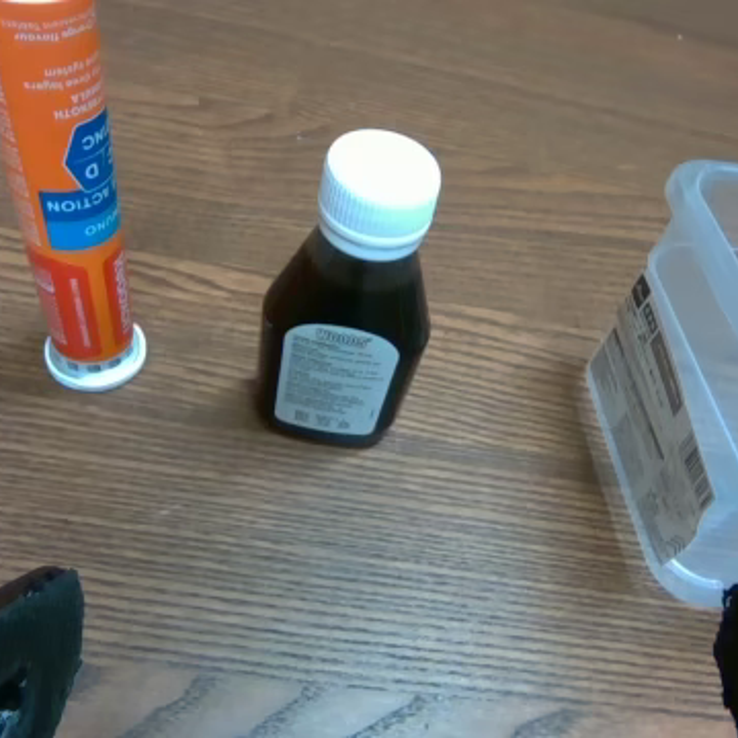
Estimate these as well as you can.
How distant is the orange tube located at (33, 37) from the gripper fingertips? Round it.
~14 cm
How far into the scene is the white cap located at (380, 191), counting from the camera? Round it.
~16 cm
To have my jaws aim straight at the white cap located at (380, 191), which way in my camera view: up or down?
up
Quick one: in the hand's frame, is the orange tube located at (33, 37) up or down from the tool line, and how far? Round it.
7 cm up
